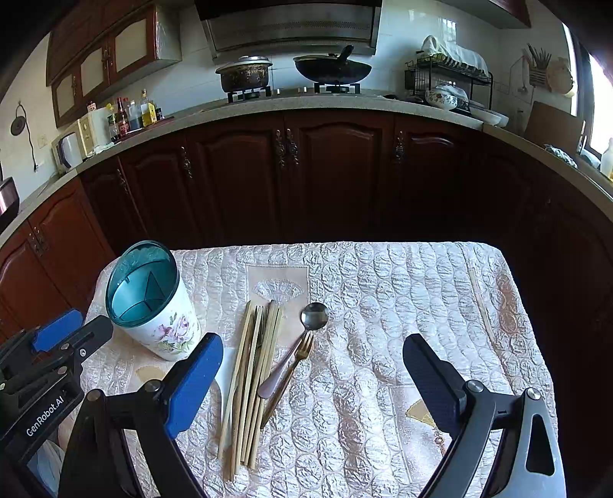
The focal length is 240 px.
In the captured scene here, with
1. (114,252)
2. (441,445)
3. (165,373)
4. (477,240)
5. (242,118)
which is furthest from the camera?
(114,252)

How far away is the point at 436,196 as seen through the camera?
883 mm

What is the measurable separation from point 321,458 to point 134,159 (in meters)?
1.21

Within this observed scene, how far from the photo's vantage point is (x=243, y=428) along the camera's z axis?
229mm

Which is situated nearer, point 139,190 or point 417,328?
point 417,328

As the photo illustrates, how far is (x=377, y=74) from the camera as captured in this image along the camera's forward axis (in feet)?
3.06

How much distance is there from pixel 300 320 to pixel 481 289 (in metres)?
0.32

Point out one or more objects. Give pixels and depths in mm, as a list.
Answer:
- metal spoon (308, 325): 339 mm
- gold fork (295, 364): 297 mm

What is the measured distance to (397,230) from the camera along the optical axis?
1019mm

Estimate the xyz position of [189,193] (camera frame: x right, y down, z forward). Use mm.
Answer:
(-526, -350, 905)

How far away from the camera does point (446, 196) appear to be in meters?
0.88

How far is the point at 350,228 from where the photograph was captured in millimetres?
1024

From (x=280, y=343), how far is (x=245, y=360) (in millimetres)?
56

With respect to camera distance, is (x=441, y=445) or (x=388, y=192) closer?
(x=441, y=445)

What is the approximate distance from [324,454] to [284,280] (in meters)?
0.26

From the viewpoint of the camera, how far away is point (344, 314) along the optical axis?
349 mm

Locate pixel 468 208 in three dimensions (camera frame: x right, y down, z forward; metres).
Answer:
(0.736, -0.296, 0.876)

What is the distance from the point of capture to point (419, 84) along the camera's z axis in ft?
2.88
